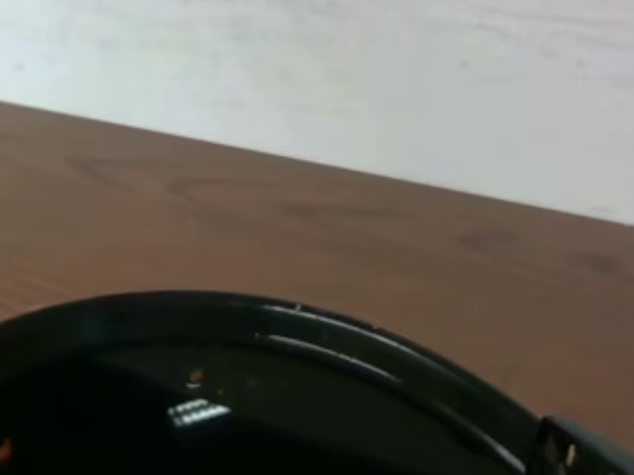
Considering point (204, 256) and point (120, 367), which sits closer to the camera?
point (120, 367)

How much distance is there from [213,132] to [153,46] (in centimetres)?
9.8

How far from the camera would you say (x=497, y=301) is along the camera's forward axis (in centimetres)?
47.3

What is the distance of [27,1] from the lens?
23.88 inches

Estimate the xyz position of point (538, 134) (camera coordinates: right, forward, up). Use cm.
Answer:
(17.4, 58.1, 8.3)

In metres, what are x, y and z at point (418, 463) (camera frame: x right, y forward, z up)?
(0.046, 0.332, -0.107)

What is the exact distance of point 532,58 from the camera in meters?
0.553

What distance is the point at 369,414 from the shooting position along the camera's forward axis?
35.4 cm

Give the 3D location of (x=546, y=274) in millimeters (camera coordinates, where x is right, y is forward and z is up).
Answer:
(159, 516, -26)

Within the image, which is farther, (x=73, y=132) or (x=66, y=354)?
(x=73, y=132)

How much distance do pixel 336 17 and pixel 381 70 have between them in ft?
0.192

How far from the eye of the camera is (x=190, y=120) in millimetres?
632

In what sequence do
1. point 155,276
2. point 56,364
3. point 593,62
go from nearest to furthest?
point 56,364 < point 155,276 < point 593,62

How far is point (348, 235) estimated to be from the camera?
52.3 centimetres

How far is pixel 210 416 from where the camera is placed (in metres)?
0.333

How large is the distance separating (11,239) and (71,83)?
0.249 metres

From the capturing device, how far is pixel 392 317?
1.443ft

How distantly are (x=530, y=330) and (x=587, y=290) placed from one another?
7.8 cm

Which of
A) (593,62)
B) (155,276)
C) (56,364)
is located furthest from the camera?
(593,62)

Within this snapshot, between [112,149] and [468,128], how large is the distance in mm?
314

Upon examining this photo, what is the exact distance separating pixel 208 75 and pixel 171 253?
0.216m

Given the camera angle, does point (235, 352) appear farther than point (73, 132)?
No

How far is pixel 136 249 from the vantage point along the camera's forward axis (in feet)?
1.516
